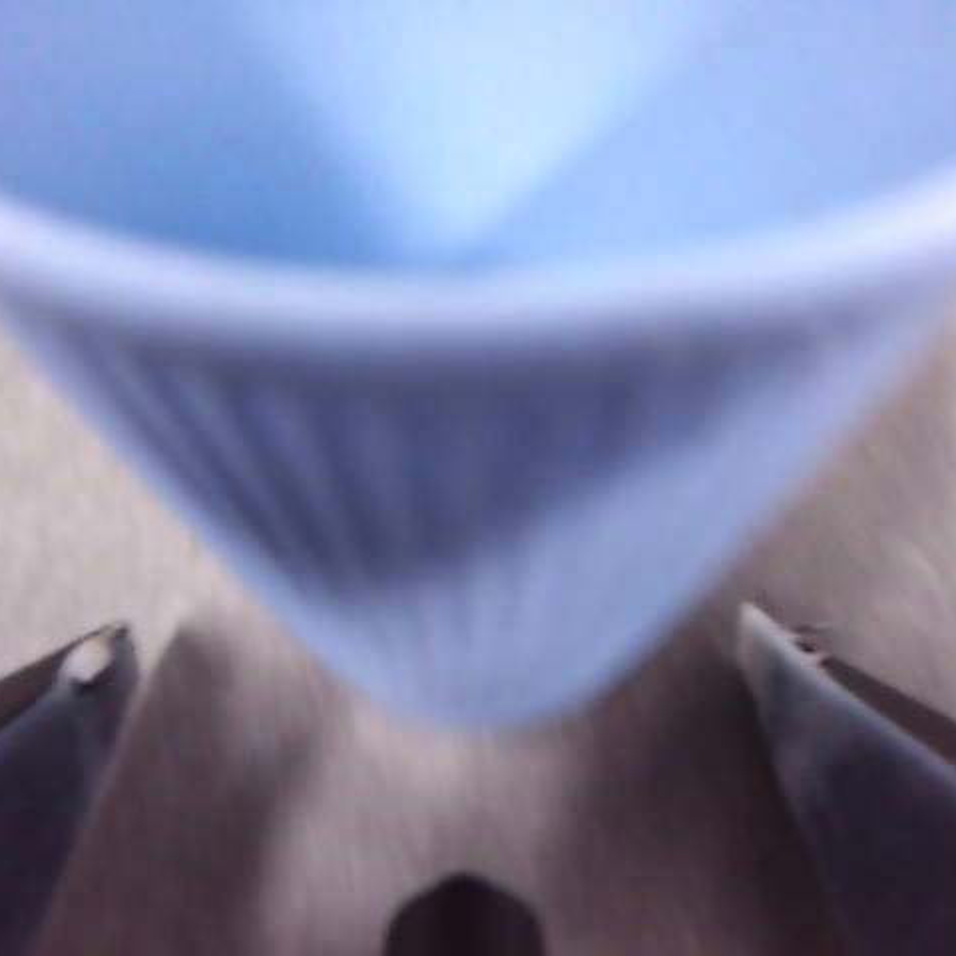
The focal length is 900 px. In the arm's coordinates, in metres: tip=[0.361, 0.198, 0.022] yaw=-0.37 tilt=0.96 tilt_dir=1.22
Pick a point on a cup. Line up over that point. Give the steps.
Cup: at (435, 441)
Spot straight below the gripper: (457, 690)
Gap right in the picture ≈ 0.000 m
Gap up in the picture ≈ -0.008 m (measured in the arm's xy plane; from this camera angle, the point appears above the landing spot)
Picture right, in the arm's axes = (cos(yaw), sin(yaw)) = (cos(-0.37), sin(-0.37)) = (0.932, -0.362)
Picture up, in the arm's axes = (-sin(yaw), cos(yaw)) = (0.362, 0.932)
Move = gap right * picture right + gap up * picture up = 0.000 * (0.932, -0.362) + (-0.008) * (0.362, 0.932) = (-0.003, -0.007) m
Goal = tip + move = (0.361, 0.198) + (-0.003, -0.007) = (0.358, 0.191) m
Length of the move = sqrt((-0.003)^2 + (-0.007)^2) = 0.008 m
Already lined up (within 0.02 m)? 0.008 < 0.02, so yes
